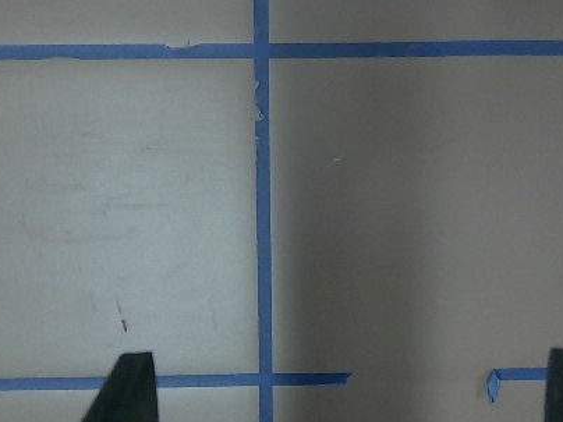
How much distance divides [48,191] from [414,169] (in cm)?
25.1

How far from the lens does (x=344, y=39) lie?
0.428 meters

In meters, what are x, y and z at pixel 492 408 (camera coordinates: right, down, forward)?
(0.158, 0.148, 0.483)

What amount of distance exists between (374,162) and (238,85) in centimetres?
10.5

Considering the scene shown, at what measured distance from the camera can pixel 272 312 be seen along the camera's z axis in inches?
18.44

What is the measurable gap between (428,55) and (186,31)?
6.32 inches

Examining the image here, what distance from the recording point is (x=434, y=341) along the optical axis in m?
0.472

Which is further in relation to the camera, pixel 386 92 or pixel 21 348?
pixel 21 348

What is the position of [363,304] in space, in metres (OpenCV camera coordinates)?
(0.059, 0.067, 0.467)

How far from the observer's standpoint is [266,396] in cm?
48.2

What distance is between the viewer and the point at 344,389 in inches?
18.92

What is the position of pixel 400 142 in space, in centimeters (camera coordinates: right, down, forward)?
(8.1, -4.7, 44.2)

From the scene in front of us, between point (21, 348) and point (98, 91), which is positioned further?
point (21, 348)

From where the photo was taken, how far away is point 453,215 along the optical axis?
45.2cm

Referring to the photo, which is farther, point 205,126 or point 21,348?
point 21,348

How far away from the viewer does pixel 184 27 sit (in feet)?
1.403

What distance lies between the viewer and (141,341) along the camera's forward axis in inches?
18.64

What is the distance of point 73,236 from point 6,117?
0.296 feet

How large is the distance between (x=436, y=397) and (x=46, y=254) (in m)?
0.300

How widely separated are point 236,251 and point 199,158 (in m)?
0.070

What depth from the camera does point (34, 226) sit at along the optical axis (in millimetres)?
455
